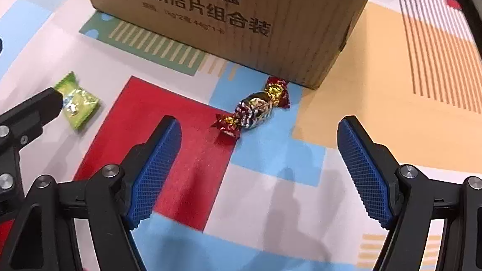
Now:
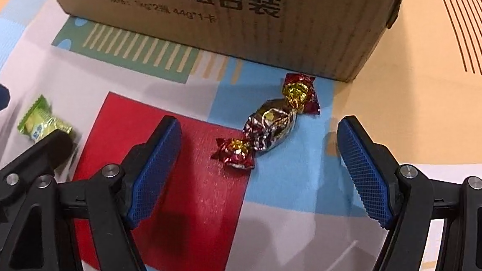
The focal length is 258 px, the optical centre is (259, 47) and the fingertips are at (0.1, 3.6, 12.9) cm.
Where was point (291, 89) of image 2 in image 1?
[270, 87]
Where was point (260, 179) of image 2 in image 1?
[242, 149]
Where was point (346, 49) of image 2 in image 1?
[312, 63]
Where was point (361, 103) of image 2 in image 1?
[324, 106]
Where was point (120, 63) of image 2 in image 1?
[142, 55]
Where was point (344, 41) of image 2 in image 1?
[310, 57]
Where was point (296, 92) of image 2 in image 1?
[274, 90]
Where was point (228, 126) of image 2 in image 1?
[223, 109]
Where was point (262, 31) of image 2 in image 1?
[256, 44]
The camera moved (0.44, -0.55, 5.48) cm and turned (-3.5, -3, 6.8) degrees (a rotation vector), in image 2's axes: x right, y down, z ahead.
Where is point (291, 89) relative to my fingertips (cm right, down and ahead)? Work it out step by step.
In image 1: (270, 87)
Lens distortion: small
Corrected for the turn = (270, 87) rotated by (3.5, 3, -6.8) degrees = (287, 69)
Parallax in y = 69 - 89 = -20 px
Pixels from centre = 69 - 47 = 22 px
Depth = (focal length * move down - pixels from centre * move ahead) / parallax = (258 * (-0.55) - 22 * 5.48) / (-20) = (-141.9 - 120.56) / (-20) = -262.46 / (-20) = 13.1 cm
Right of the camera = (x - centre x) * depth / focal length = (291 - 259) * 13.1 / 258 = 1.6 cm
Down from the camera = (y - centre y) * depth / focal length = (89 - 47) * 13.1 / 258 = 2.1 cm
Offset = (right, down, depth) - fingertips = (1.6, 2.1, 13.1) - (0.1, 3.6, 12.9) = (1.5, -1.5, 0.2) cm
Between the fingers? maybe
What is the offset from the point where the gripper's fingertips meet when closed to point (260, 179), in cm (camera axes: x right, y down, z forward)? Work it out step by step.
In image 1: (242, 149)
Lens distortion: too large to triangulate
Depth ~ 11.4 cm
Right of the camera ~ 0.1 cm
Down from the camera ~ 6.4 cm
Offset = (right, down, depth) - fingertips = (0.1, 6.4, 11.4) - (0.1, 3.6, 12.9) = (0.0, 2.8, -1.5) cm
Between the fingers? no
